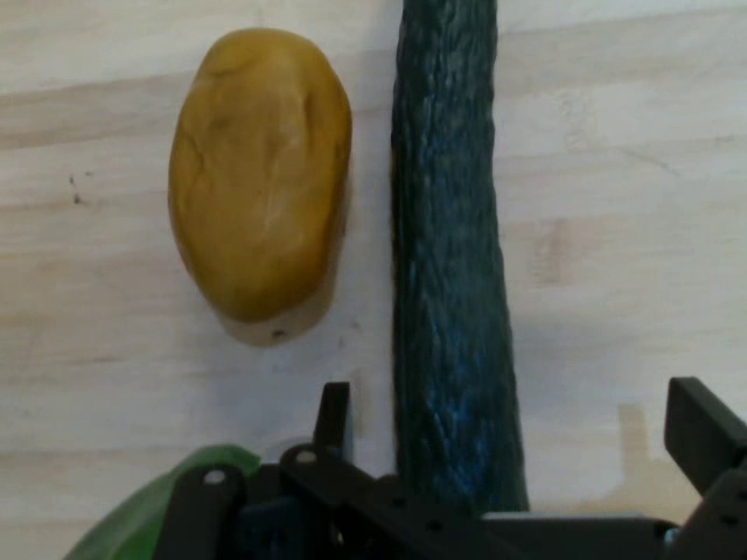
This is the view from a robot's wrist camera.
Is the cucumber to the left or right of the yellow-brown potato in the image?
right
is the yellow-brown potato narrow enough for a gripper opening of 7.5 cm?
Yes.
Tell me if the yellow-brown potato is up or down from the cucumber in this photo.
up
